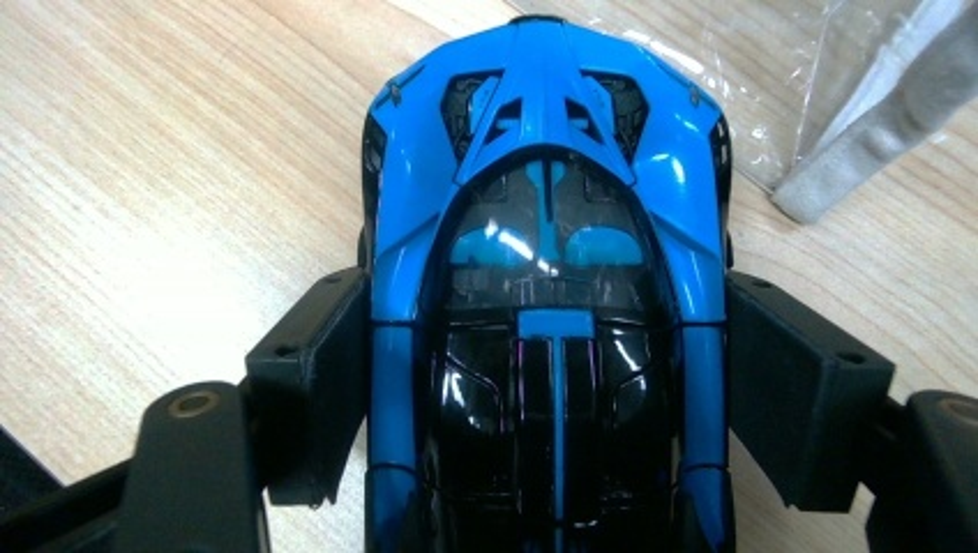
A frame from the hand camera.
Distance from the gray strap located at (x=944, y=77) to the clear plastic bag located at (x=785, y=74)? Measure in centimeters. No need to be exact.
About 5 centimeters.
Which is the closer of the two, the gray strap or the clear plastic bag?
The gray strap.
